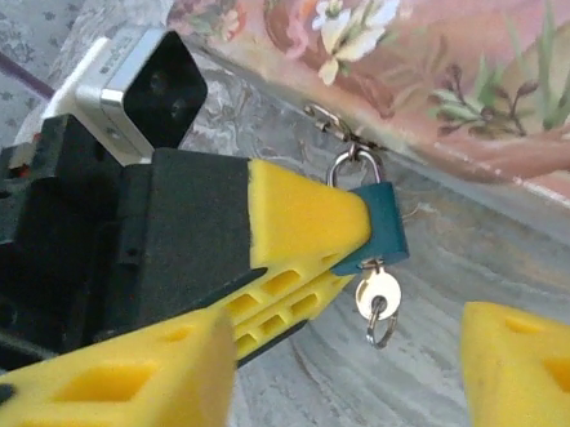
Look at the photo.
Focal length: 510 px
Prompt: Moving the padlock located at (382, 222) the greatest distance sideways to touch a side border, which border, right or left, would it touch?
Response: left

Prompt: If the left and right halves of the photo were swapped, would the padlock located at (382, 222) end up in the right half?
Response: no

